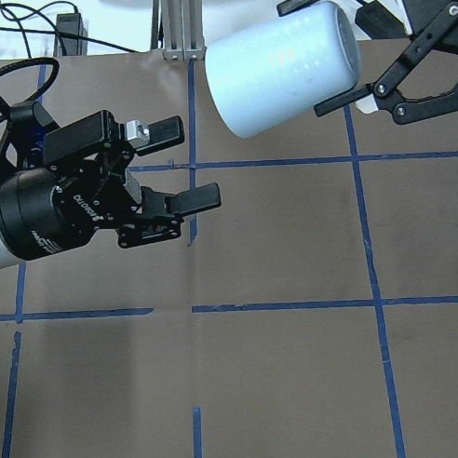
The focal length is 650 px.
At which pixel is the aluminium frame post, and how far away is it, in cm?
(181, 6), 97.2 cm
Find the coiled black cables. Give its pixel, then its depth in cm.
(60, 20), 121.1 cm
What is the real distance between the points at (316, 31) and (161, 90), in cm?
67.8
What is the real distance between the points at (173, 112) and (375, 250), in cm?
38.8
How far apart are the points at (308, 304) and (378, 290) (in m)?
0.097
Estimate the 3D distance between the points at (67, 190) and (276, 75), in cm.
19.0
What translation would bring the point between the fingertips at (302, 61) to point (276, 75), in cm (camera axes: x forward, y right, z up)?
-1.8, -2.0, -1.6
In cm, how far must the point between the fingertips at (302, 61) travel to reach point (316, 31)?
3.8
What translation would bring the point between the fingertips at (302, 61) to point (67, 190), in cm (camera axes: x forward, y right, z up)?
8.2, -17.2, -7.0
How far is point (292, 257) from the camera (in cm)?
90.7
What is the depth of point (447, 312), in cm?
86.3
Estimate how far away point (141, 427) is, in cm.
82.2
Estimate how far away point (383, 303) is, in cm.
87.2
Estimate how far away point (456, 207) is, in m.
0.926
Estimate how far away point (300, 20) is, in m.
0.405
